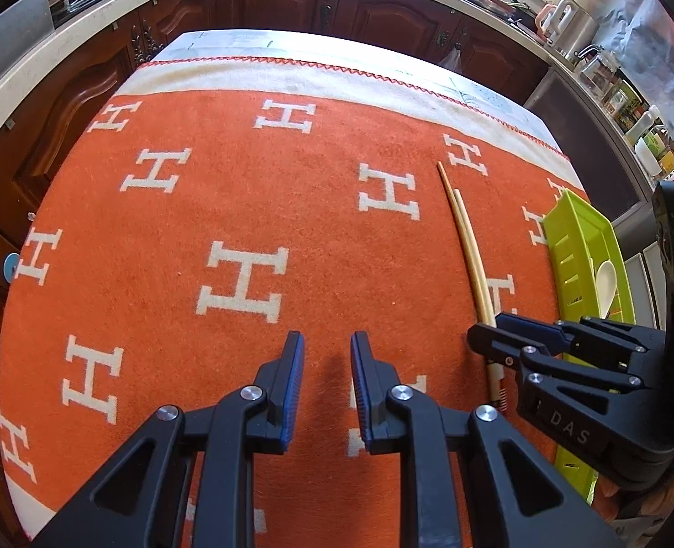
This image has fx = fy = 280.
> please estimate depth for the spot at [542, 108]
0.645 m
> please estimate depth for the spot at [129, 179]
0.157 m
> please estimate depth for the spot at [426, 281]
0.177 m
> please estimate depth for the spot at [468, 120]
0.275 m
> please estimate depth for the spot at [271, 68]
0.237 m
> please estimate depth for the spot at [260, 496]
0.109 m
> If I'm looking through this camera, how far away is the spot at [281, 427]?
0.073 m
